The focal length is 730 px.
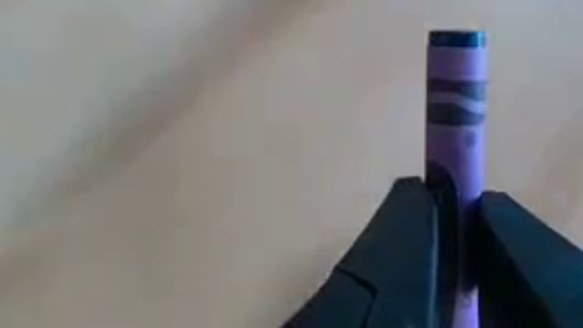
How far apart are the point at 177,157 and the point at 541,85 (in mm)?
84

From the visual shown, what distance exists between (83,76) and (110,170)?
0.019m

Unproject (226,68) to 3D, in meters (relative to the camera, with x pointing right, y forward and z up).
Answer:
(-0.013, 0.154, 0.020)

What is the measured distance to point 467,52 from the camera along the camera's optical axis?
0.328 ft

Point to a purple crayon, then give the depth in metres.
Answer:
(452,105), 0.101 metres

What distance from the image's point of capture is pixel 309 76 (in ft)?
0.513

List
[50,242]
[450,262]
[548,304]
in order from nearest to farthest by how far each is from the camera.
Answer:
[548,304], [450,262], [50,242]

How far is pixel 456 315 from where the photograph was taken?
9.8cm

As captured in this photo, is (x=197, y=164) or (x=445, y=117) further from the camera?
(x=197, y=164)

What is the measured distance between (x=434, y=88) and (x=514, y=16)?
7.4 centimetres

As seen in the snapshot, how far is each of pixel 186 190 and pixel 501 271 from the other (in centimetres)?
8.4

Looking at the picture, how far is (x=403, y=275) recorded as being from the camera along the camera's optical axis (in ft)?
0.247

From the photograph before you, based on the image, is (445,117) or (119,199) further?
(119,199)

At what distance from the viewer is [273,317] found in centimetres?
15.6

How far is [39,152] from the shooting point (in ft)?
0.486

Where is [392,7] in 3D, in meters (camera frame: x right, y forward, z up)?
(0.023, 0.159, 0.035)

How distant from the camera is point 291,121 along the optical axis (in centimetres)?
15.6

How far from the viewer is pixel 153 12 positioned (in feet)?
0.495
